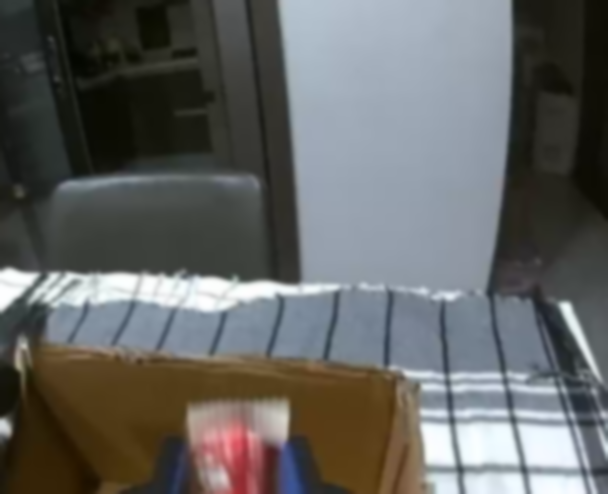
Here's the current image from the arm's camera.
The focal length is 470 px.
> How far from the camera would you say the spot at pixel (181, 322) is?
20.1 inches or so.
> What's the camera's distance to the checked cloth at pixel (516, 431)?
Looks like 14.1 inches.
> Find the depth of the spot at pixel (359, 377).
Somewhere near 8.6 inches.
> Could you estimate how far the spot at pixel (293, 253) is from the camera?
Close to 57.5 inches.
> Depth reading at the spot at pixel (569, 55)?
107.1 inches from the camera.
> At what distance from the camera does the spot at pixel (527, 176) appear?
Roughly 117.7 inches from the viewpoint.
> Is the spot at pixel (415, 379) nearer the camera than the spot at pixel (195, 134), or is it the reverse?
It looks like the spot at pixel (415, 379) is nearer.
